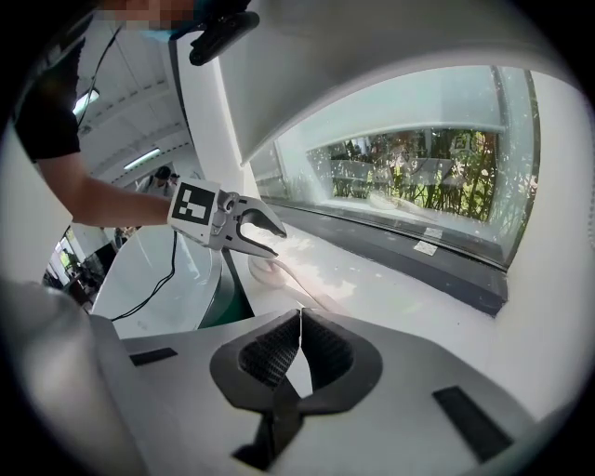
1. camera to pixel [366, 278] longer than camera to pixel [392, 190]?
no
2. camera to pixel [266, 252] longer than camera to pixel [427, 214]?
no
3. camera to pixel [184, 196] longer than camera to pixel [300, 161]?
no
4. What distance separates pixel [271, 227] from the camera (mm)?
275 millimeters
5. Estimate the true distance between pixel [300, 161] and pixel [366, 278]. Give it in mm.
717 millimeters
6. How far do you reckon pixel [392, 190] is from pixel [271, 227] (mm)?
455 millimeters
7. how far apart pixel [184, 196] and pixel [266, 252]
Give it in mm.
161 millimeters
